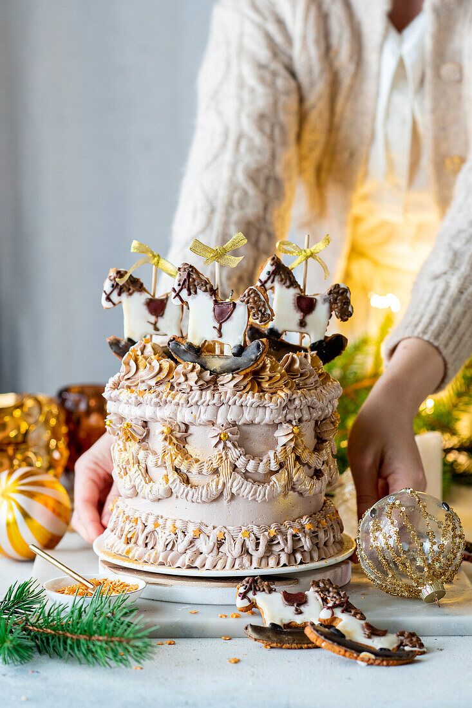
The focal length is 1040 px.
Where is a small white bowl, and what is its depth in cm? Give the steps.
Location: (85, 599)
Endpoints: (44, 589), (145, 584)
Size in the image = √((145 - 44)² + (589 - 584)²) = 101 px
True size ≈ 7.2 cm
Depth = focal length · true size / size in the image = 1040 · 7.2 / 101 = 74.1 cm
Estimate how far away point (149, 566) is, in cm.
76.2
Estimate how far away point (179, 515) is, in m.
0.769
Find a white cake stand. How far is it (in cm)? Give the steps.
Location: (221, 580)
Endpoints: (102, 571), (349, 573)
Size in the image = √((349 - 102)² + (573 - 571)²) = 247 px
True size ≈ 18.0 cm
Depth = focal length · true size / size in the image = 1040 · 18.0 / 247 = 75.8 cm
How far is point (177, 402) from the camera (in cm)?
75.3
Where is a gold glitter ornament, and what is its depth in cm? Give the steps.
Location: (411, 544)
Endpoints: (381, 499), (442, 596)
Size in the image = √((442 - 381)² + (596 - 499)²) = 115 px
True size ≈ 8.2 cm
Depth = focal length · true size / size in the image = 1040 · 8.2 / 115 = 74.2 cm
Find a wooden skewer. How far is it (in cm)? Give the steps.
Location: (304, 273)
Endpoints: (301, 345), (308, 233)
Size in the image = √((308 - 301)² + (345 - 233)²) = 112 px
True size ≈ 8.9 cm
Depth = focal length · true size / size in the image = 1040 · 8.9 / 112 = 82.6 cm
